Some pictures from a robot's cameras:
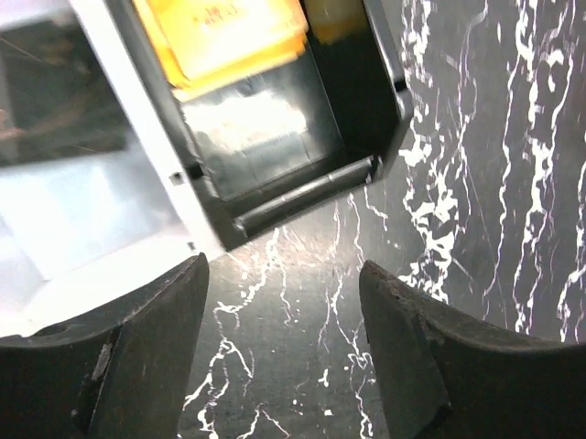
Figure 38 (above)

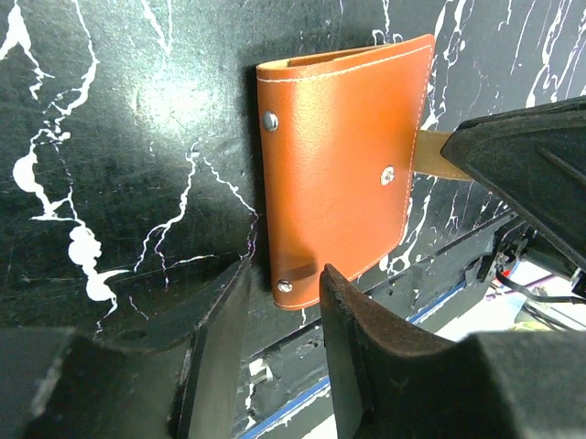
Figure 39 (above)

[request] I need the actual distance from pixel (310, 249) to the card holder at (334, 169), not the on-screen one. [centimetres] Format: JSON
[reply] {"estimate_cm": 3.5}
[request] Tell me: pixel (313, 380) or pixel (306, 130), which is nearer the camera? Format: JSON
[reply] {"estimate": "pixel (306, 130)"}
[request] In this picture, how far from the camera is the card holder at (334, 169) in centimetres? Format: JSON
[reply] {"estimate_cm": 13.1}
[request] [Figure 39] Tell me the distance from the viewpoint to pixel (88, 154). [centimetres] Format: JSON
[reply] {"estimate_cm": 9.4}
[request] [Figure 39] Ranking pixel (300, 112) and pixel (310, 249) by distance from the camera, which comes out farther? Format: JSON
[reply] {"estimate": "pixel (310, 249)"}
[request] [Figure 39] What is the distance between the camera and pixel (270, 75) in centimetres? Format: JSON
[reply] {"estimate_cm": 10.5}
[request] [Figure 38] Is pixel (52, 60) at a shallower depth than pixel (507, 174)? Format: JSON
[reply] {"estimate": true}
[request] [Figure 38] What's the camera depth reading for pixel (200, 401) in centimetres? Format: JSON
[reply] {"estimate_cm": 27.2}
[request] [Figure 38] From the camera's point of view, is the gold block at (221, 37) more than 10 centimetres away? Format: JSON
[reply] {"estimate": true}
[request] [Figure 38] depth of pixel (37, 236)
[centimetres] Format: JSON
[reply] {"estimate_cm": 22.1}
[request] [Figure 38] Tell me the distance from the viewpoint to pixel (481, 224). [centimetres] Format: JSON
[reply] {"estimate_cm": 30.9}
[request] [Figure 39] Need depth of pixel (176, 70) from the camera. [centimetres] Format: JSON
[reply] {"estimate_cm": 9.8}
